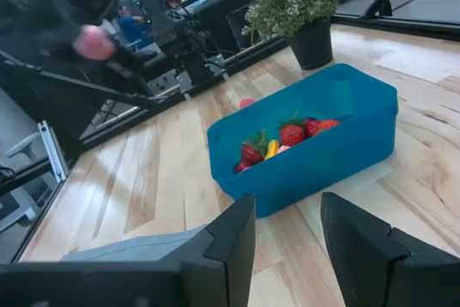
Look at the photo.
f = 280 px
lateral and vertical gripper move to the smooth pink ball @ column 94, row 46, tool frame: 19.4 centimeters left, 6.2 centimeters up.
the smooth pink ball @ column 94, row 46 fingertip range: 30.3 centimeters.
